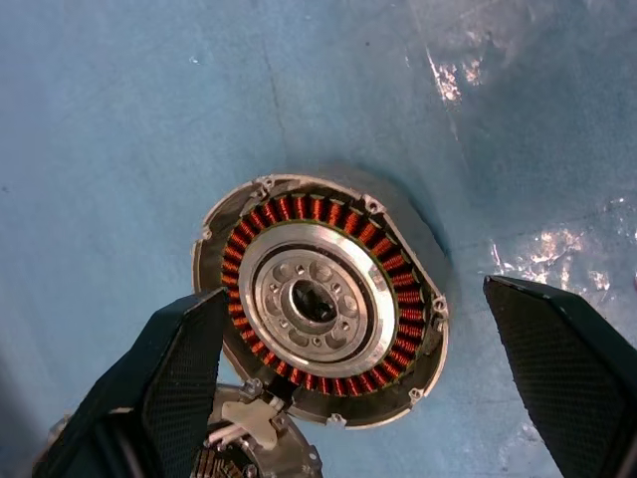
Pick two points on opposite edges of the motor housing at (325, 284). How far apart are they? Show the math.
Physical span ≈ 10.0 cm
Edge pixels: (270, 174), (392, 419)
Span in pixels = √((392 − 270)² + (419 − 174)²) = 274 px
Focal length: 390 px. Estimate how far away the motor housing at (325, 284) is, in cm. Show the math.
Distance from the camera = focal length × physical span / span in pixels = 390 × 10.0 / 274 = 14.2 cm
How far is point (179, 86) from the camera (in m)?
0.166
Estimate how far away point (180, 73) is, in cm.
16.3
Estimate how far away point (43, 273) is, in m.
0.275
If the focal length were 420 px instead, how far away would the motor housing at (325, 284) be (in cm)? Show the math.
Distance from the camera = focal length × physical span / span in pixels = 420 × 10.0 / 274 = 15.3 cm
